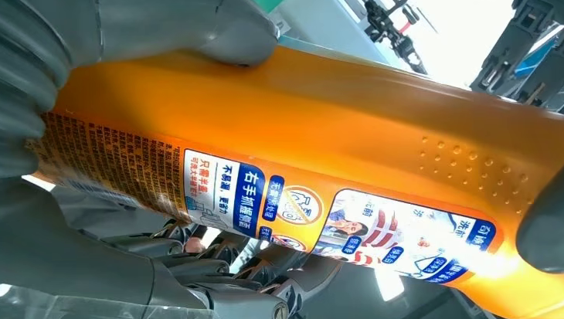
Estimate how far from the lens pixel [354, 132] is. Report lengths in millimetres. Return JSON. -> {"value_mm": 120}
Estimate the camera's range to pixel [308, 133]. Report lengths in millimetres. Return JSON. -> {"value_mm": 120}
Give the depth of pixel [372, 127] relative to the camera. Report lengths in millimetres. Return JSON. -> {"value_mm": 120}
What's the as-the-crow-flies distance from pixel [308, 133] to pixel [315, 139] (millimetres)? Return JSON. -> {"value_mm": 3}
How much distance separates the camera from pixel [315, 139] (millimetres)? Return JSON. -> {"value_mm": 120}
